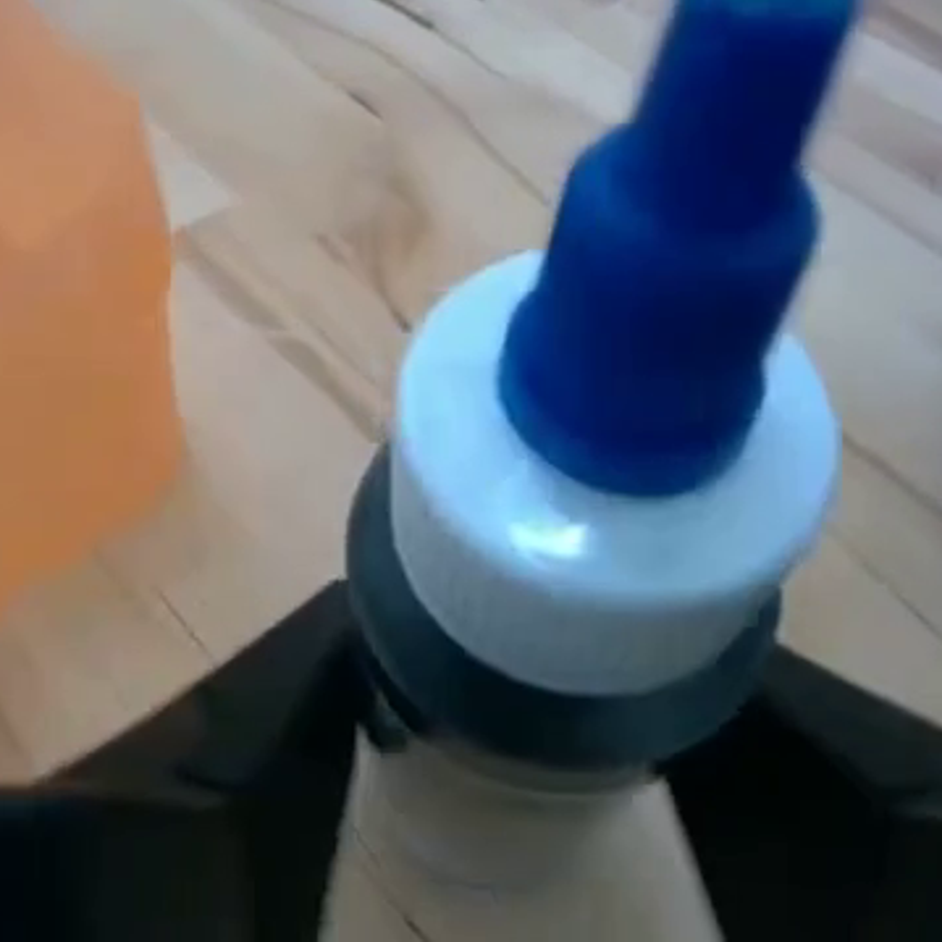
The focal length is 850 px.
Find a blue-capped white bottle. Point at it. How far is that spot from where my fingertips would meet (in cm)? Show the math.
Where the fingertips would meet: at (504, 620), depth ≈ 10.9 cm
Blue-capped white bottle: at (594, 494), depth ≈ 6.0 cm
Ahead = object depth − fingertip depth = 6.0 − 10.9 = -4.9 cm
Right of the fingertips ≈ 0.2 cm
Down from the fingertips ≈ -1.7 cm
Total distance = √(ahead² + right² + down²) = √((-4.9)² + 0.2² + (-1.7)²) = 5.2 cm
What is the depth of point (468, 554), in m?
0.06
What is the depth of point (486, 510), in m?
0.06
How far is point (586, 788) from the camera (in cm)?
7.8
